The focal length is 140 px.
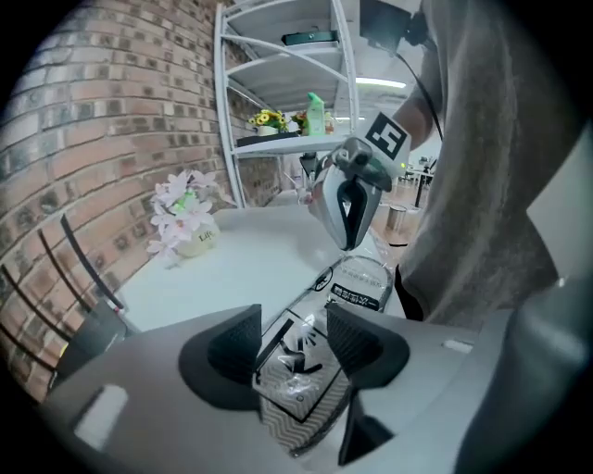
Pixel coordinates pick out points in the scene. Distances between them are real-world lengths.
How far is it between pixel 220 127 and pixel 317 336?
826 mm

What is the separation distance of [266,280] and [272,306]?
0.054m

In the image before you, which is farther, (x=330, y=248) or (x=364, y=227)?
(x=330, y=248)

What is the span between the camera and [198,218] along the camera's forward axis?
0.248 m

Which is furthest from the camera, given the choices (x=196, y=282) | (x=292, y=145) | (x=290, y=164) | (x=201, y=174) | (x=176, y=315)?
(x=290, y=164)

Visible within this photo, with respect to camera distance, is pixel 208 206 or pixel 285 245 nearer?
pixel 208 206

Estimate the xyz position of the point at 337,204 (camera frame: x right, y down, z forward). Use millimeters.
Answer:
(54, -39, 173)

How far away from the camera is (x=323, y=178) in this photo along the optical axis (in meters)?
0.174

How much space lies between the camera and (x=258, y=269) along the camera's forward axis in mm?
261

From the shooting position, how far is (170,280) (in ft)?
0.774

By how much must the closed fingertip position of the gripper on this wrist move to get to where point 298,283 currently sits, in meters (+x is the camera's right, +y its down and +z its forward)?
(-0.002, 0.029, 0.115)

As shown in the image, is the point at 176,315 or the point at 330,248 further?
the point at 330,248

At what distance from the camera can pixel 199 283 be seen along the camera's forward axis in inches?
9.14

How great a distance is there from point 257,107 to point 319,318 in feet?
4.476

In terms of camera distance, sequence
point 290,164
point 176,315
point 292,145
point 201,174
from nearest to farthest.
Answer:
point 176,315, point 201,174, point 292,145, point 290,164

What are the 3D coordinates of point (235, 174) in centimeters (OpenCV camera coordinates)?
(-30.6, -31.1, 65.4)

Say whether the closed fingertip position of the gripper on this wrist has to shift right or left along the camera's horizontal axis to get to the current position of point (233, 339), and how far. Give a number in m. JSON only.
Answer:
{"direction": "left", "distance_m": 0.041}

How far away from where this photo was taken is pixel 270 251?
310 millimetres

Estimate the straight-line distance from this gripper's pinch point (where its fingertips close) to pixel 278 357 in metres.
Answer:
0.093

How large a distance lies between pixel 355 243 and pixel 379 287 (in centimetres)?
9.2

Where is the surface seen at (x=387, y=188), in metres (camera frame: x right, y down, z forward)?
(0.143, -0.072, 0.187)

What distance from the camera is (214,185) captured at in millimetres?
286

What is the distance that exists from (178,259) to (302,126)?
34.64 inches

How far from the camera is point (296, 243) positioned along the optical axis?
0.327 m

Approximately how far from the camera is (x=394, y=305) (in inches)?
6.54

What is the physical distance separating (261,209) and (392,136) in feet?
1.636

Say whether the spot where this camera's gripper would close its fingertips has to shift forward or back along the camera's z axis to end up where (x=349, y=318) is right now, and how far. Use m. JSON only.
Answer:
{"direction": "back", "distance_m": 0.040}
